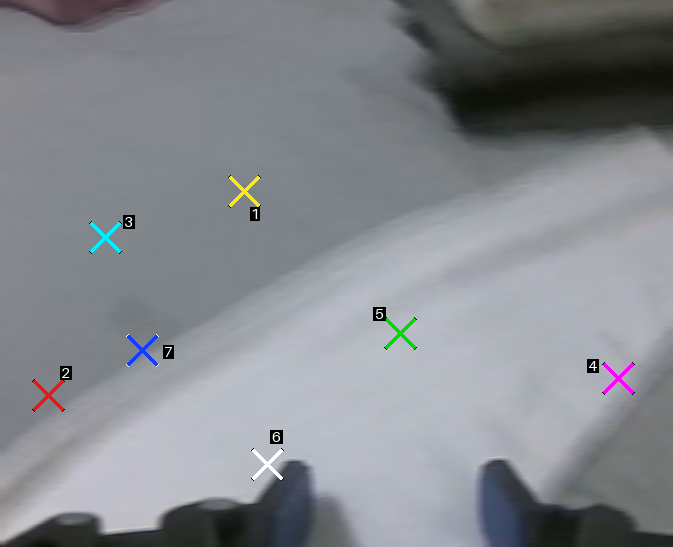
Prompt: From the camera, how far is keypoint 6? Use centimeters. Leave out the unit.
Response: 17

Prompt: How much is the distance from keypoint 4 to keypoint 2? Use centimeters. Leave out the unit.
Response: 18

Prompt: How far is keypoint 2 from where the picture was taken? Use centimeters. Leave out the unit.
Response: 21

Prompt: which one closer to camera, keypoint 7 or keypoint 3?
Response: keypoint 7

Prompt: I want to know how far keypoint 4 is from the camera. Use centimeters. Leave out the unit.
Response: 18

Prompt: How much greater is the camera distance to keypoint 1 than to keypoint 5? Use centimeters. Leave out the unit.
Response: 9

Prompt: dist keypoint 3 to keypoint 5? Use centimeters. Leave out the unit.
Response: 15

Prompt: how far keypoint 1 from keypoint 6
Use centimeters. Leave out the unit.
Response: 15

